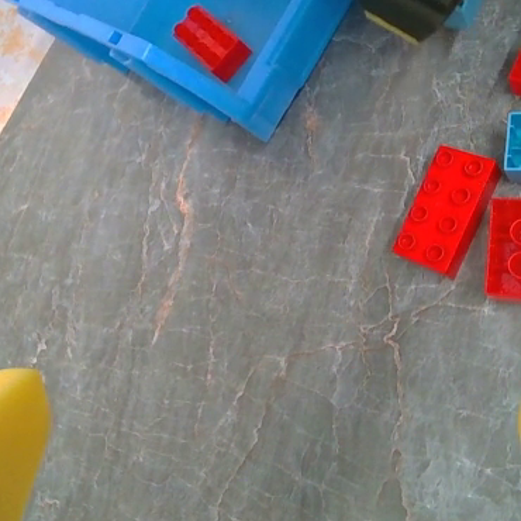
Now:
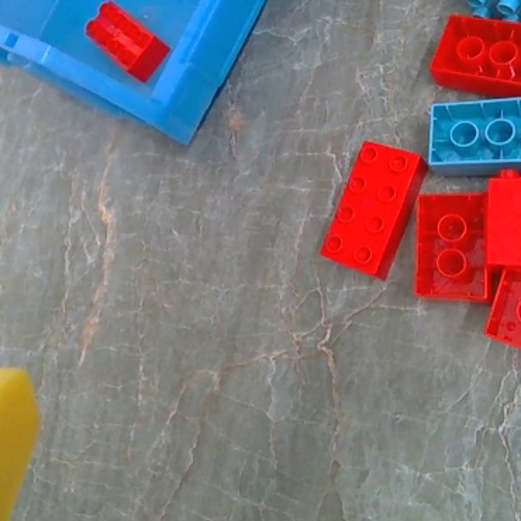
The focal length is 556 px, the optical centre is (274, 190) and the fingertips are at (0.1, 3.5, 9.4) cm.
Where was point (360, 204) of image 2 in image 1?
[434, 205]
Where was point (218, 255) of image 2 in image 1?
[291, 248]
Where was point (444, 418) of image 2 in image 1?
[507, 416]
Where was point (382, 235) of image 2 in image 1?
[454, 235]
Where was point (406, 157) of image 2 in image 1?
[481, 161]
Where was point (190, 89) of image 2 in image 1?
[274, 89]
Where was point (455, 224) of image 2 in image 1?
out of view
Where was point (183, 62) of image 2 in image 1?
[269, 64]
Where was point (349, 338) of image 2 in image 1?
[416, 333]
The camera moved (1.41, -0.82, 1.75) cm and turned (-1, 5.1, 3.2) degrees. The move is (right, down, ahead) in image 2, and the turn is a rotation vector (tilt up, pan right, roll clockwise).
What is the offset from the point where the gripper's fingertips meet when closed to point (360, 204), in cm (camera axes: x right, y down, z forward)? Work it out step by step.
Match in image 1: (434, 205)
Lens distortion: small
Corrected for the turn = (434, 205) rotated by (1, -5.1, -3.2) degrees = (382, 188)
Parallax in x = 382 - 360 = 22 px
Pixels from centre = 382 - 274 = 108 px
Depth = (focal length * move right - pixels from centre * move ahead) / parallax = (556 * 1.41 - 108 * 1.75) / 22 = (783.96 - 189) / 22 = 594.96 / 22 = 27.0 cm
Right of the camera = (x - centre x) * depth / focal length = (360 - 274) * 27.0 / 556 = 4.2 cm
Down from the camera = (y - centre y) * depth / focal length = (204 - 190) * 27.0 / 556 = 0.7 cm
From the fingertips = (right, down, depth) - fingertips = (4.2, 0.7, 27.0) - (0.1, 3.5, 9.4) = (4.1, -2.8, 17.6) cm
Would the fingertips close on that exact spot? no
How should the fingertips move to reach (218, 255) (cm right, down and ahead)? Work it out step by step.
Match in image 1: (291, 248)
Lens distortion: small
Corrected for the turn = (291, 248) rotated by (1, -5.1, -3.2) degrees = (244, 239)
Parallax in x = 244 - 218 = 26 px
Pixels from centre = 244 - 274 = -30 px
Depth = (focal length * move right - pixels from centre * move ahead) / parallax = (556 * 1.41 - (-30) * 1.75) / 26 = (783.96 - (-52.5)) / 26 = 836.46 / 26 = 32.2 cm
Right of the camera = (x - centre x) * depth / focal length = (218 - 274) * 32.2 / 556 = -3.2 cm
Down from the camera = (y - centre y) * depth / focal length = (255 - 190) * 32.2 / 556 = 3.8 cm
From the fingertips = (right, down, depth) - fingertips = (-3.2, 3.8, 32.2) - (0.1, 3.5, 9.4) = (-3.3, 0.3, 22.8) cm
Would the fingertips close on that exact spot? no
